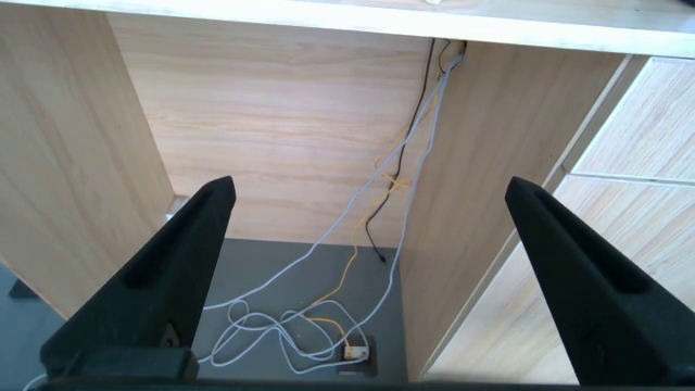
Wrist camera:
Pixel (336, 249) lies at roughly 1315 mm from the camera.
Pixel (581, 59) lies at roughly 374 mm from the camera.
Pixel (304, 197) lies at roughly 1173 mm from the camera.
Pixel (180, 219) lies at roughly 101 mm from the camera.
Pixel (383, 168) lies at roughly 1062 mm from the camera.
